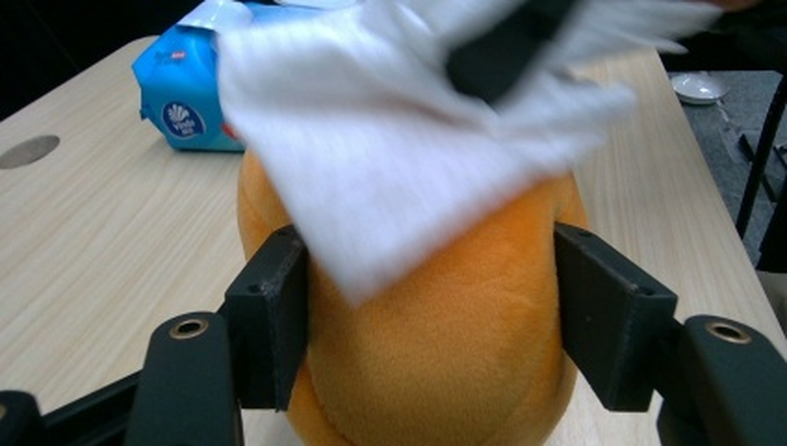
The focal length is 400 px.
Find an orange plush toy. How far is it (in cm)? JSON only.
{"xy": [437, 354], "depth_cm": 7.8}
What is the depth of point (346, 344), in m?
0.08
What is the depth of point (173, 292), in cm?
21.8
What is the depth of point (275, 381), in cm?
7.0
